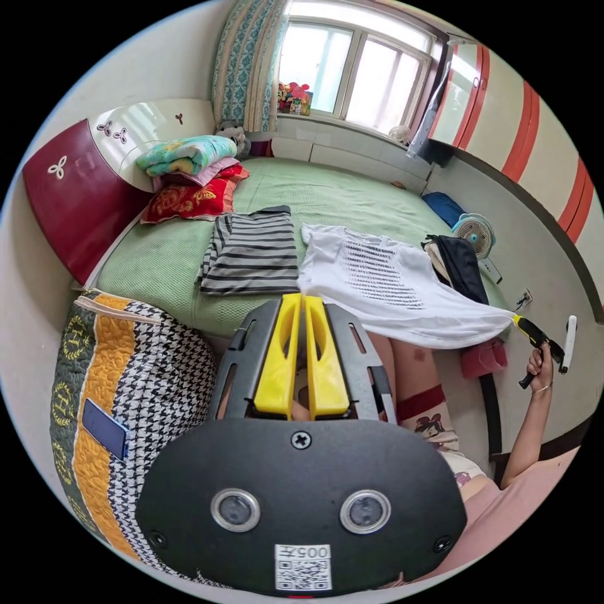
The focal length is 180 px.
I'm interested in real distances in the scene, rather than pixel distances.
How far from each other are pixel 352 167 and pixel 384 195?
651mm

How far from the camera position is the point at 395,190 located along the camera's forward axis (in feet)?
4.971

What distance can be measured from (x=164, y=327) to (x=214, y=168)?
0.868m

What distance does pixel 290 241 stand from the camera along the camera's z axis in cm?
62.5

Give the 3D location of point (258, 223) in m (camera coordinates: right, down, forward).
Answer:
(-0.187, -0.329, 0.662)

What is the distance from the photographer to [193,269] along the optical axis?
0.525 metres

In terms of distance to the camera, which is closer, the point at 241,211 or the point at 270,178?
the point at 241,211

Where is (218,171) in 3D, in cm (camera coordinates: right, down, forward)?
(-48.0, -74.0, 74.8)

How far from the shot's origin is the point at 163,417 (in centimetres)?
34.5

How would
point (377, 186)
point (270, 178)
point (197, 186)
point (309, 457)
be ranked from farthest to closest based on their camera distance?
point (377, 186), point (270, 178), point (197, 186), point (309, 457)

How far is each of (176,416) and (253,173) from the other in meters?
1.553

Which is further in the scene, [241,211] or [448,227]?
[448,227]

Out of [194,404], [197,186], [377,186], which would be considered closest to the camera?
[194,404]

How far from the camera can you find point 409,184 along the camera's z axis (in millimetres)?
1677

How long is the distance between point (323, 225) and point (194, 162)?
0.695 m

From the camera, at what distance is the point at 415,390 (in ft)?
1.755

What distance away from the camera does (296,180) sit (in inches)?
44.32

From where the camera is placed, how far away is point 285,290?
1.751ft

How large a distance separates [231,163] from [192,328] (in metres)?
1.068

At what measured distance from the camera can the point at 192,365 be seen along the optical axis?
554mm

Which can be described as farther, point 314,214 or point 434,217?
point 434,217

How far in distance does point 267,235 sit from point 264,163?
126.6 centimetres

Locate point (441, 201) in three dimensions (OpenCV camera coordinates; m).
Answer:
(1.504, -1.131, 1.376)
